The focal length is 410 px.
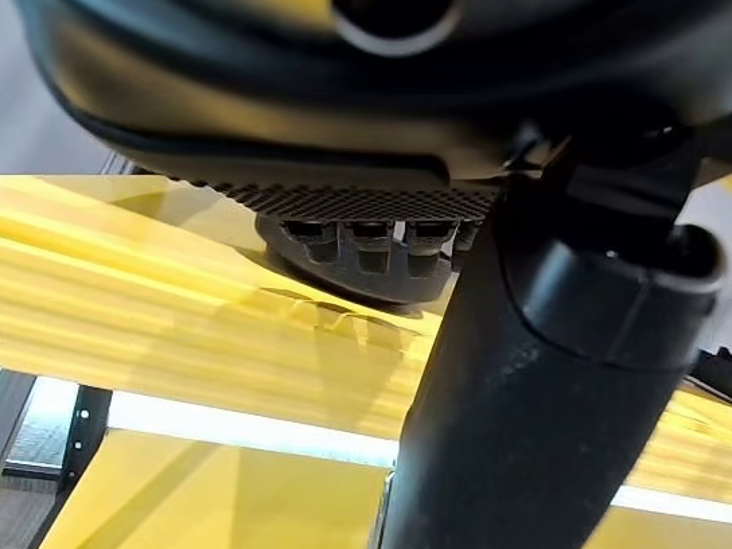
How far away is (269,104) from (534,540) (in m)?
0.082

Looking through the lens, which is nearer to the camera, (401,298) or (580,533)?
(580,533)

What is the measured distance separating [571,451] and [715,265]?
0.118ft

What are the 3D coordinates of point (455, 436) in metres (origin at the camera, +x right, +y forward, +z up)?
(0.016, 0.072, -0.030)

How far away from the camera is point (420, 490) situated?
3.03 inches

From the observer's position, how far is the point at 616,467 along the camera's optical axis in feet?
0.207

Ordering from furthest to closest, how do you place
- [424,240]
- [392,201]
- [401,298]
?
[401,298]
[424,240]
[392,201]

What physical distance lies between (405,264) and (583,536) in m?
0.155

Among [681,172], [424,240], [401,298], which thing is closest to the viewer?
[681,172]

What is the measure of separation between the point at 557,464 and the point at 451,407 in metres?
0.020

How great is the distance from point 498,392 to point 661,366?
0.025 metres

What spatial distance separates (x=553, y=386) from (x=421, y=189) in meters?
0.040

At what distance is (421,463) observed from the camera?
79mm

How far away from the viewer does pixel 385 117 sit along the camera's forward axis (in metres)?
0.055

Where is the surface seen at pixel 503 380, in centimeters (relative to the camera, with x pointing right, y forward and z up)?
(2.3, 6.5, -1.8)

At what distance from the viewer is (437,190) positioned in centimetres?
7.3

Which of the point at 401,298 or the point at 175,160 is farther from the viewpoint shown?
the point at 401,298

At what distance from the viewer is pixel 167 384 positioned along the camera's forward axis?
5.80 inches

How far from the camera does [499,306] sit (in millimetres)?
66

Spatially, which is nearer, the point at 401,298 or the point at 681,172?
the point at 681,172

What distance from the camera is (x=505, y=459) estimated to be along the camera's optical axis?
67mm

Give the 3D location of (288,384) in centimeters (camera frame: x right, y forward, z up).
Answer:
(-2.9, 15.7, -4.2)

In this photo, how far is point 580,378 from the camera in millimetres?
60
